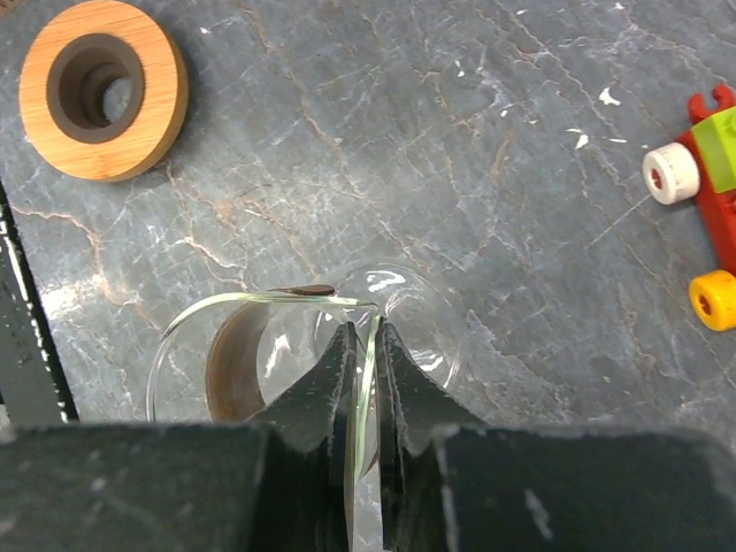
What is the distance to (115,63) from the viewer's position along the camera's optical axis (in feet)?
0.939

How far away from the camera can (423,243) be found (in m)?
0.268

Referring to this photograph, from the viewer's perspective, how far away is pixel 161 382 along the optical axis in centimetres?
29.6

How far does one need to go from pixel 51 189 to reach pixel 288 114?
159mm

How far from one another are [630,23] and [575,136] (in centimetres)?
6.2

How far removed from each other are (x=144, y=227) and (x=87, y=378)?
100 millimetres

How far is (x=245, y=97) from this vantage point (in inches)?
11.27

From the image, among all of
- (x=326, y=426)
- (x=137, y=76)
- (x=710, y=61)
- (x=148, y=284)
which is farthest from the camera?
(x=148, y=284)

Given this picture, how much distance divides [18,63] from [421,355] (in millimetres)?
309

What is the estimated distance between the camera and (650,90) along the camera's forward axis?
24.7 centimetres

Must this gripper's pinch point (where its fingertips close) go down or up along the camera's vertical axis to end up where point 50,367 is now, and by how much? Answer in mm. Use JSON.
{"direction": "down", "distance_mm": 40}

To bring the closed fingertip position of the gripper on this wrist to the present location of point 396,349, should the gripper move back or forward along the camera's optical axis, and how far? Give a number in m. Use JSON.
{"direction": "back", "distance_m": 0.030}

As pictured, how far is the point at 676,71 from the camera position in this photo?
0.245 meters

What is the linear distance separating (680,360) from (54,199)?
0.368 m

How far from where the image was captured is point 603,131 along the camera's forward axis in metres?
0.252

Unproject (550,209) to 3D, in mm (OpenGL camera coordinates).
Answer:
(94, 34, -256)

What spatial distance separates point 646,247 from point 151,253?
0.901 ft

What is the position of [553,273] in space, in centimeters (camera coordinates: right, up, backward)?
(9.6, 0.1, -25.6)

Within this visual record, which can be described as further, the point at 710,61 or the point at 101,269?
the point at 101,269

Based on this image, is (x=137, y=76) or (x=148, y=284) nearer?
(x=137, y=76)

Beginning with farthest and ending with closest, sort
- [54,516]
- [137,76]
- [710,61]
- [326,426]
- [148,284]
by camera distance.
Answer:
[148,284] → [137,76] → [710,61] → [326,426] → [54,516]

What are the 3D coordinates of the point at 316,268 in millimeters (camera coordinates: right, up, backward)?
(-29, 4, -279)

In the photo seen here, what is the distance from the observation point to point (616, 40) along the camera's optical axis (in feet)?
0.821

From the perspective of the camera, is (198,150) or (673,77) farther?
(198,150)

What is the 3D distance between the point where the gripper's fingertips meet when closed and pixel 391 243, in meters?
0.128

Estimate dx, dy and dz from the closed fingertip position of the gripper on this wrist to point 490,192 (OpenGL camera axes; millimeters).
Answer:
(65, 61, -112)

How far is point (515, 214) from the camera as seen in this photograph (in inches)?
10.22
